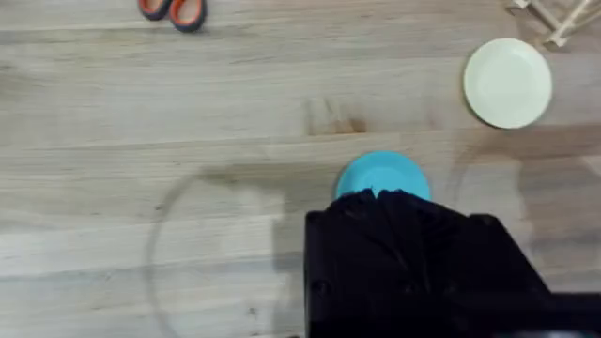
Question: At what distance from the camera does the surface at [427, 94] appear? No need to be exact.
Answer: 43 cm

Question: Checking: how far is the surface at [435, 131] from my camera right now? No need to be exact.
Answer: 43 cm

Question: In this image, is the surface at [137, 186] over 70 cm away from the camera? Return a boolean.
Answer: False

